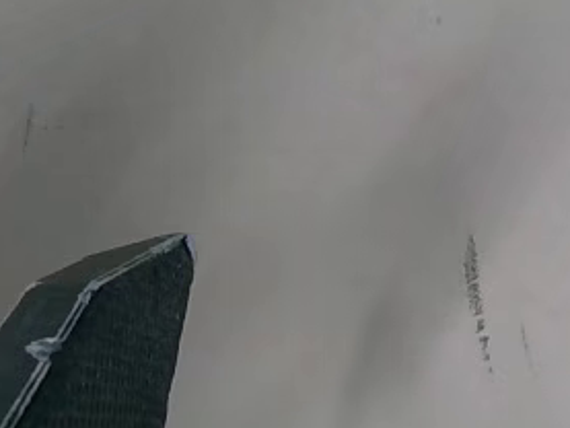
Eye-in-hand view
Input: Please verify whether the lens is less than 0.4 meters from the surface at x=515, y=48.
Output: yes
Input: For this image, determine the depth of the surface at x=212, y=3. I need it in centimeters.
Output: ~19.3 centimeters
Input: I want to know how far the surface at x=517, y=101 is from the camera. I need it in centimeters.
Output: ~18.5 centimeters
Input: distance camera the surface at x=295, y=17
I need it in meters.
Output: ~0.192 meters
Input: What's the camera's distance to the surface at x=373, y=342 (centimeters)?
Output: ~16.2 centimeters
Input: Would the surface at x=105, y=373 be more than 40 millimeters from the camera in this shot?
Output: yes
